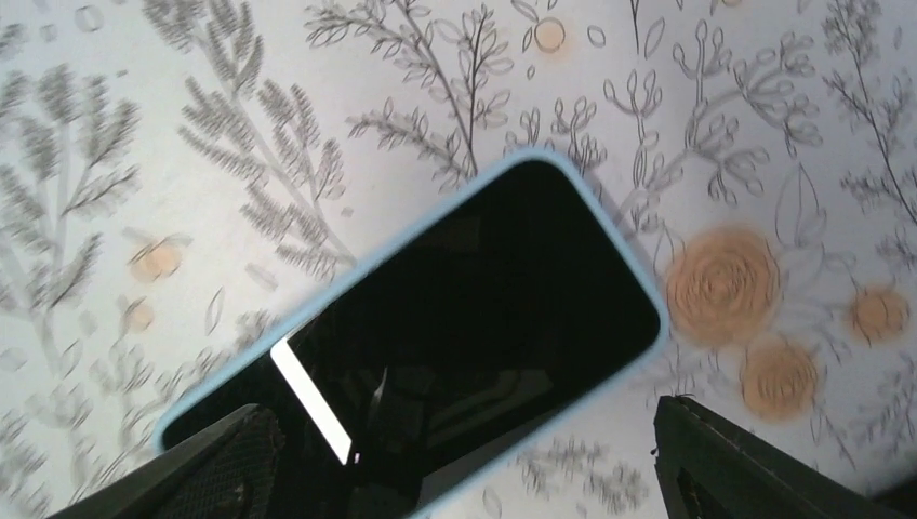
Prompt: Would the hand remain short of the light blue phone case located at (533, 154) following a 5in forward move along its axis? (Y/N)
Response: N.

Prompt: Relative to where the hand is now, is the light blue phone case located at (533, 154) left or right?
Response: Right.

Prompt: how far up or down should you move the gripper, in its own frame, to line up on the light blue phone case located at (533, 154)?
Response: Up 1.6in.

